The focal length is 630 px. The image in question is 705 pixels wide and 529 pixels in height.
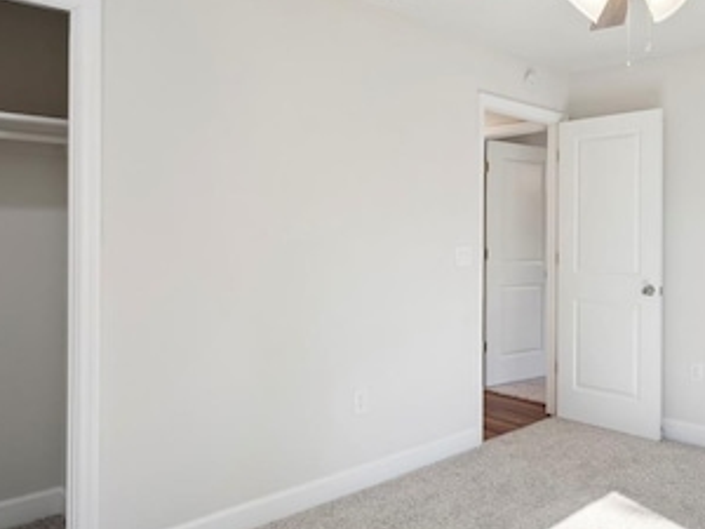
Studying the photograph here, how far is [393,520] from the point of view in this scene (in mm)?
2902

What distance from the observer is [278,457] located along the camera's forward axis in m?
3.06

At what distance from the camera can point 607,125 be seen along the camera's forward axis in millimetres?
3860

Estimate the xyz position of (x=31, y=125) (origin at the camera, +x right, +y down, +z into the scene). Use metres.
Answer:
(-1.24, -0.57, 2.96)

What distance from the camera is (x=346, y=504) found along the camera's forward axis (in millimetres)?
3125

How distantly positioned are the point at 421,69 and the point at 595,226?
5.13ft

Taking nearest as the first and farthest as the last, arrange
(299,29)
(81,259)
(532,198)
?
(81,259) < (299,29) < (532,198)

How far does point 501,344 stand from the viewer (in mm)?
5336

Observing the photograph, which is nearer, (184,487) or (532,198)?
(184,487)

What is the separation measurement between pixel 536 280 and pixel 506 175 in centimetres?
100

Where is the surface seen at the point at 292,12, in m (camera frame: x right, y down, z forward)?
(-0.24, -1.16, 3.03)

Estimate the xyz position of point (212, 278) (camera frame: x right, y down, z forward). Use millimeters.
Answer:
(-533, 54, 2854)

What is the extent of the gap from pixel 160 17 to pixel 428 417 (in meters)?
2.34

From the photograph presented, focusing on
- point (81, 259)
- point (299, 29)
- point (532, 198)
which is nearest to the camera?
point (81, 259)

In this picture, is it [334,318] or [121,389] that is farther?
[334,318]

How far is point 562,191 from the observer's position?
417 centimetres

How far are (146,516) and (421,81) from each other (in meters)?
2.41

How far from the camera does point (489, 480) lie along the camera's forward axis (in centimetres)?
323

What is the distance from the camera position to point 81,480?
260 cm

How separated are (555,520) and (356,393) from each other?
3.79 feet

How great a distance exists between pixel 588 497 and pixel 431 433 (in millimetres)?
979

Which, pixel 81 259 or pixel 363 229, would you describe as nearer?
pixel 81 259

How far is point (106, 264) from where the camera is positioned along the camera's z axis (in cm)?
261
